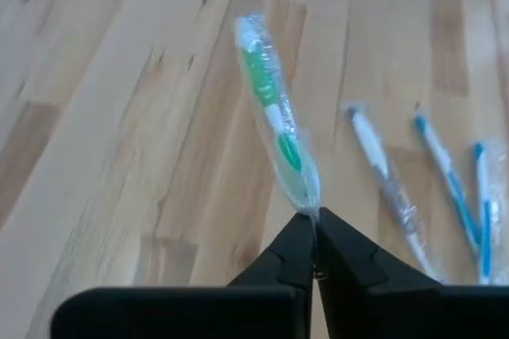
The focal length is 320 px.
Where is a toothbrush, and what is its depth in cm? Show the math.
Pixel: (424, 128)
Edges: (419, 111), (478, 242)
Span in the image = √((478 - 419)² + (242 - 111)²) = 144 px
Real span ≈ 12.6 cm
Depth = focal length × real span / span in the image = 320 × 12.6 / 144 = 28.0 cm
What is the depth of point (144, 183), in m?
0.240
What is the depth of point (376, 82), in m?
0.307
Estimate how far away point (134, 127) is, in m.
0.255
